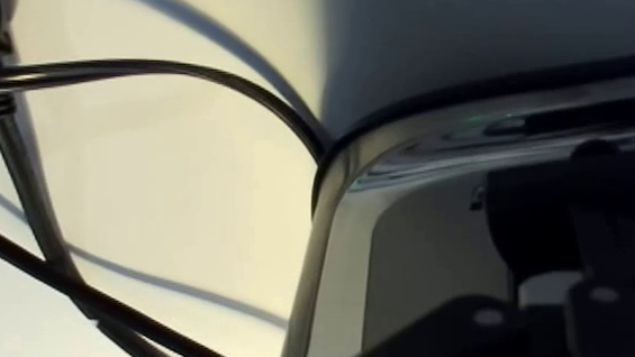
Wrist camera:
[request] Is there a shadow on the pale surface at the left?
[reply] Yes, there is.
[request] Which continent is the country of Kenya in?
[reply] Kenya is in Africa.
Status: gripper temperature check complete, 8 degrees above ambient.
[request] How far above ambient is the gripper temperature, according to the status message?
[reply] The gripper is 8 degrees above ambient.
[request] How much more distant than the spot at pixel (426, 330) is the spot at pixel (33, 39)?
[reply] 6.7 inches
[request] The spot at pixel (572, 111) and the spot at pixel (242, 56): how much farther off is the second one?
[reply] 2.3 inches
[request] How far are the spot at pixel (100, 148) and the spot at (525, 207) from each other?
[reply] 7.2 inches
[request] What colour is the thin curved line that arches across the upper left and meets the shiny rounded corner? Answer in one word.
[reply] Black
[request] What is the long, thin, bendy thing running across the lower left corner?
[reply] It looks like a dark cable or cord.
